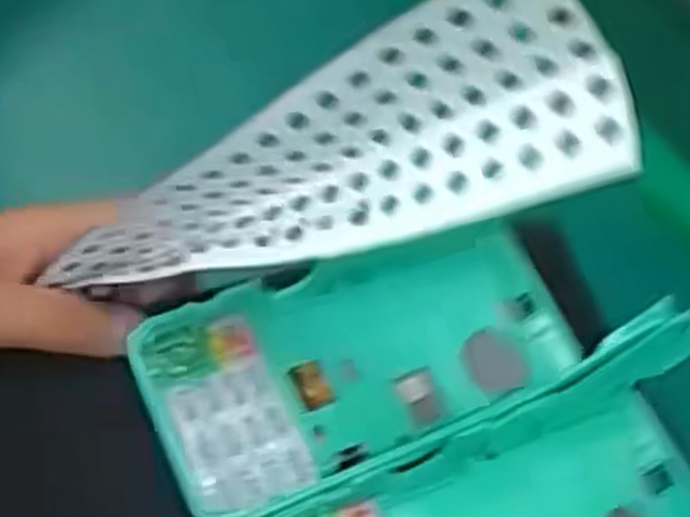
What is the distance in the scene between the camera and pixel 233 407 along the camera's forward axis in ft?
1.08

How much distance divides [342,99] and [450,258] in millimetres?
113

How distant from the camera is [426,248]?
37.4cm

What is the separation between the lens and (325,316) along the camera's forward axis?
0.36 metres

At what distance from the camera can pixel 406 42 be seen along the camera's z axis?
26.4cm

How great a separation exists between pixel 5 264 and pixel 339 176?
0.12 metres

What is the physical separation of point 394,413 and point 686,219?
0.523 feet

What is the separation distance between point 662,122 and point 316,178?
0.29 metres

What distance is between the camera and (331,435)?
0.34 meters

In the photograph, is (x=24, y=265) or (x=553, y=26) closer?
(x=553, y=26)

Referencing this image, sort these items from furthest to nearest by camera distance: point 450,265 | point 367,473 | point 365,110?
point 450,265 > point 367,473 > point 365,110

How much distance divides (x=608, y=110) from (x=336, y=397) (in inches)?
5.77

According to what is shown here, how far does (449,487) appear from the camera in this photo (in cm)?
33.1

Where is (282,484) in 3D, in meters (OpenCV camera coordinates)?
(-0.020, 0.073, 0.321)

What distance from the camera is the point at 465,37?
0.26m

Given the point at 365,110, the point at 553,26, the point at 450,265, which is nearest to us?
the point at 553,26

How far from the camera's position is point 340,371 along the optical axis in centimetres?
35.0

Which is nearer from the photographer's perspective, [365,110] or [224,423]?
[365,110]

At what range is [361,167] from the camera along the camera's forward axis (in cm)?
30.1

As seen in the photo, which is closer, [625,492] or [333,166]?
[333,166]

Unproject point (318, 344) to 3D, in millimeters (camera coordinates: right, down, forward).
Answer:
(-9, 30, 351)

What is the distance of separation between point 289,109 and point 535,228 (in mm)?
168

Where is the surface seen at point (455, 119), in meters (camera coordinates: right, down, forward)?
(0.031, -0.039, 0.278)
